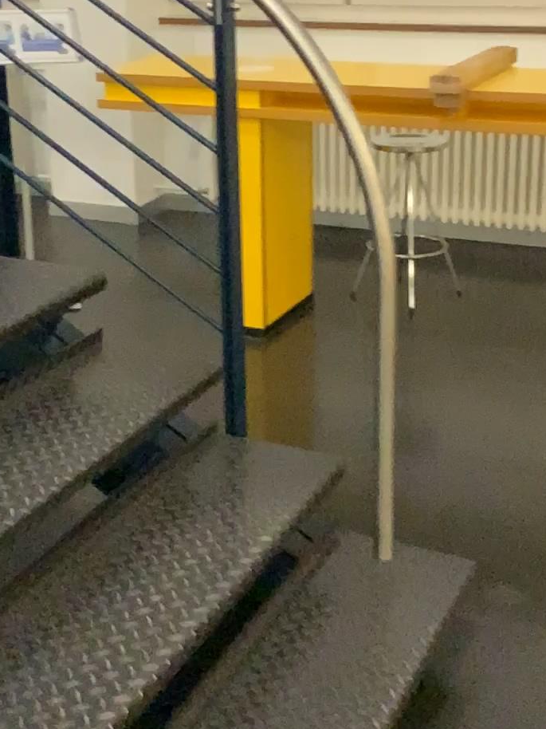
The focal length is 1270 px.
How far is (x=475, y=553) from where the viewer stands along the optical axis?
3.00 meters

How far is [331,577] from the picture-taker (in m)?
2.67

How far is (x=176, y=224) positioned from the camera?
2.81 m

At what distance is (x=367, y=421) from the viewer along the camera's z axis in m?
3.63

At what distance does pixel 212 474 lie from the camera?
2.67 m

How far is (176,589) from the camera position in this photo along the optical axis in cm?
224

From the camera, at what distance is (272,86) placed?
416 centimetres

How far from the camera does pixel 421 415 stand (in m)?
3.73
